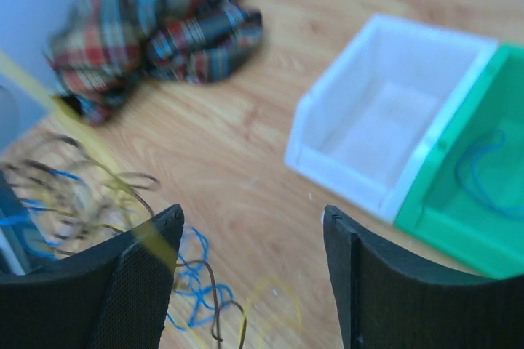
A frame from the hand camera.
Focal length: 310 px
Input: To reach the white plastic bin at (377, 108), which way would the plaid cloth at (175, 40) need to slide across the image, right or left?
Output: right
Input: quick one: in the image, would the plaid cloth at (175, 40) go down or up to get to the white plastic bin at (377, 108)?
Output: down
